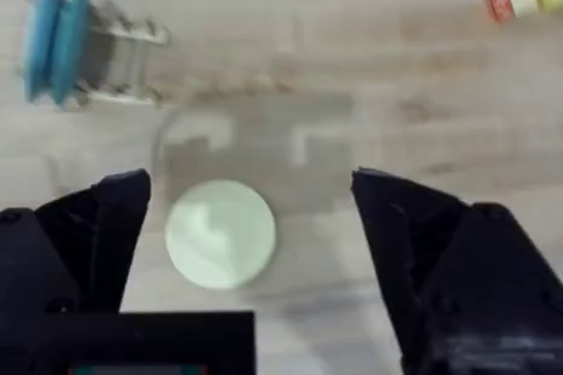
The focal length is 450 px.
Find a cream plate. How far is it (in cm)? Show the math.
Pixel: (220, 235)
Opposite edges: (164, 234), (276, 234)
Size in pixels = 276 − 164 = 112 px
Actual size ≈ 11.8 cm
Depth = focal length × actual size ÷ size in pixels = 450 × 11.8 ÷ 112 = 47.4 cm
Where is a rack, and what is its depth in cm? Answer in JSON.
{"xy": [122, 59], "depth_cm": 46.2}
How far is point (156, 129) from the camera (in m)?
0.467
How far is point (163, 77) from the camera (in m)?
0.468
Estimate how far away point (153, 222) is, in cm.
46.5
